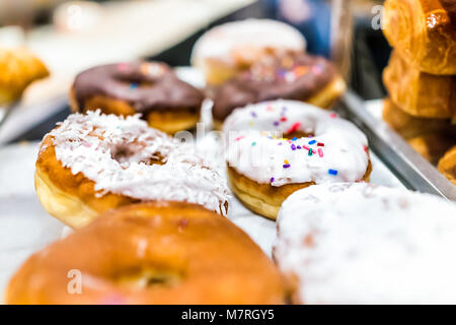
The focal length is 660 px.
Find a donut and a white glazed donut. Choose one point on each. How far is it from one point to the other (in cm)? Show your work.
Donut: pixel (150, 262), depth ≈ 26.1 cm
White glazed donut: pixel (119, 168), depth ≈ 31.2 cm
Offset in the image plane ≈ 4.2 cm
Depth offset = 31.2 - 26.1 = 5.1 cm
Straight-line distance = sqrt(offset in the image plane^2 + depth offset^2) = sqrt(4.2^2 + 5.1^2) = 6.6 cm
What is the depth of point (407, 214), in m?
0.268
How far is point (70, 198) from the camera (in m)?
0.304
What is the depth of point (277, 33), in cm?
53.0
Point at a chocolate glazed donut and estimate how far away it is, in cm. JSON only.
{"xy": [139, 93], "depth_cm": 41.9}
